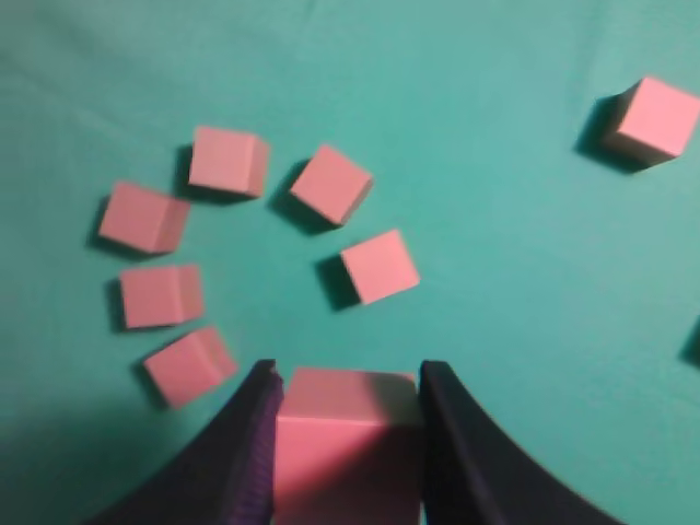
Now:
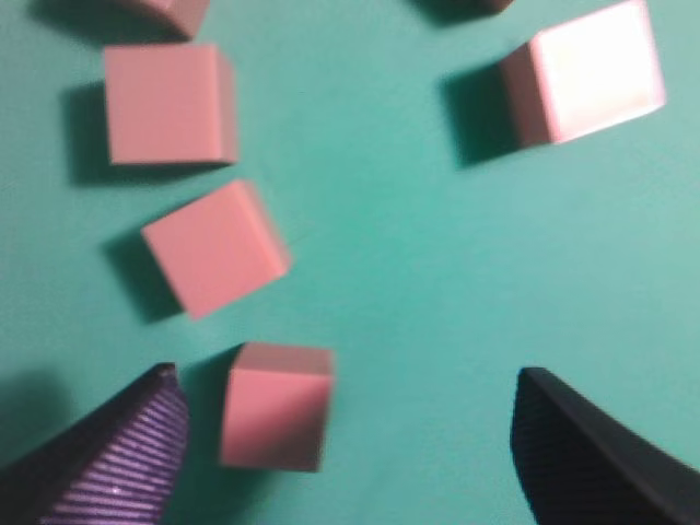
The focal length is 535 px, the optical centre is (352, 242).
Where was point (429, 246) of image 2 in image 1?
[315, 360]
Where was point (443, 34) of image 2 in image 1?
[311, 238]
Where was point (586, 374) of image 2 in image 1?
hidden
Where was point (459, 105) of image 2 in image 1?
[325, 276]
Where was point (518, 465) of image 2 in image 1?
on the gripper
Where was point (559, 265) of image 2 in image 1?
[397, 369]
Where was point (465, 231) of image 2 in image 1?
[336, 350]
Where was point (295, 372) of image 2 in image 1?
hidden
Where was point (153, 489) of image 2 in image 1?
on the gripper
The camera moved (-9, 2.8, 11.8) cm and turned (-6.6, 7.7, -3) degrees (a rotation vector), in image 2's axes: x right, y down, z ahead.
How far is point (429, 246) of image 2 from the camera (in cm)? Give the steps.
Same point in image 1: (315, 360)
Lens distortion: small
With the camera's turn undone = (315, 360) rotated by (6.6, -7.7, 3) degrees = (238, 294)
Disparity in x = 238 - 429 = -191 px
Pixels from centre = 238 - 352 = -114 px
Depth = (focal length * move right - pixels from centre * move ahead) / disparity = (535 * (-9) - (-114) * 11.8) / (-191) = (-4815 - (-1345.2)) / (-191) = -3469.8 / (-191) = 18.2 cm
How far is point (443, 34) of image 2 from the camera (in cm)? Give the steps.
Same point in image 1: (311, 238)
Lens distortion: small
With the camera's turn undone = (311, 238) rotated by (6.6, -7.7, 3) degrees = (239, 171)
Disparity in x = 239 - 443 = -204 px
Pixels from centre = 239 - 352 = -113 px
Depth = (focal length * move right - pixels from centre * move ahead) / disparity = (535 * (-9) - (-113) * 11.8) / (-204) = (-4815 - (-1333.4)) / (-204) = -3481.6 / (-204) = 17.1 cm
